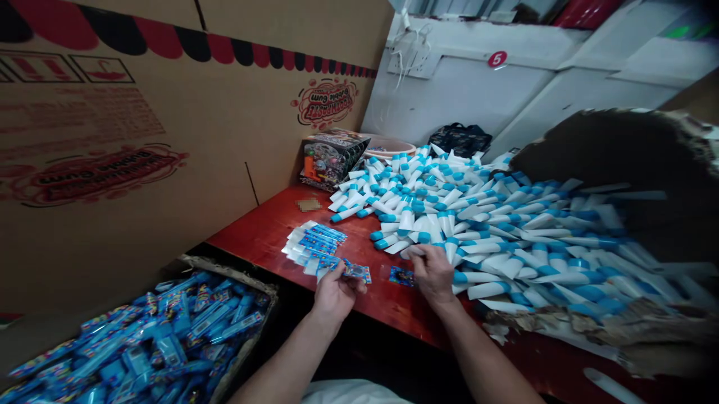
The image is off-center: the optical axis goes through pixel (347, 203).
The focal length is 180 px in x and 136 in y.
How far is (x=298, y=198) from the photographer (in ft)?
1.858

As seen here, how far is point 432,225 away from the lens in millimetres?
486

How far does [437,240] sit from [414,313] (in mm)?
206

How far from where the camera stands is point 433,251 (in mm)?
319

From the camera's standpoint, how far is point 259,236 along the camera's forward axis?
1.441 feet

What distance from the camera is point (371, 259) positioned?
0.433 meters

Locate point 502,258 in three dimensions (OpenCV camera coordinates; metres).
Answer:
(0.365, 0.171, 0.417)

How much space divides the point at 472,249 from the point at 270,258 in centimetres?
46.9

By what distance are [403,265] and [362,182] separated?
361 mm

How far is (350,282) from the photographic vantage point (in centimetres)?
34.6

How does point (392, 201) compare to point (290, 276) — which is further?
point (392, 201)

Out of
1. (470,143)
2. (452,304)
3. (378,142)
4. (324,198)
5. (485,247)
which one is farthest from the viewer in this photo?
(378,142)

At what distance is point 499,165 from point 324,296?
0.772 meters

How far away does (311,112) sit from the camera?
0.491 m

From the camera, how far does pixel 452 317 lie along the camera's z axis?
0.280 meters

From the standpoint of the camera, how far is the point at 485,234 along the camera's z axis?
467 millimetres

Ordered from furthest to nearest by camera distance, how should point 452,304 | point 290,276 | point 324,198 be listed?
point 324,198, point 290,276, point 452,304

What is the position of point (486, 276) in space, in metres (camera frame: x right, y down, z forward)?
(0.301, 0.209, 0.383)

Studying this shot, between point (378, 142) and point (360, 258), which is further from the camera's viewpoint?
point (378, 142)

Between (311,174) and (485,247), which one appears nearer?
(485,247)

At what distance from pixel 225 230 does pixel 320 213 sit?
0.796 feet

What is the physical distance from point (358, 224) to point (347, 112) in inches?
22.81

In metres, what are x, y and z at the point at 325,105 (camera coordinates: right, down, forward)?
(-0.063, -0.388, 0.530)
